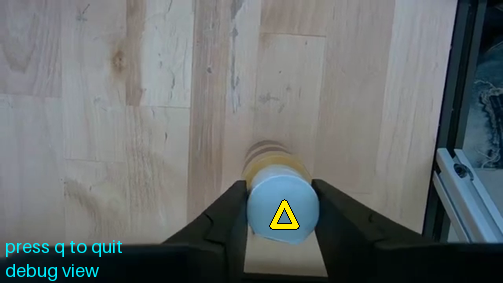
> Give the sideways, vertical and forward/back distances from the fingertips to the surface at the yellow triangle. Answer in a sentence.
Travel 0.1 in right, 0.1 in down and 0.6 in back.
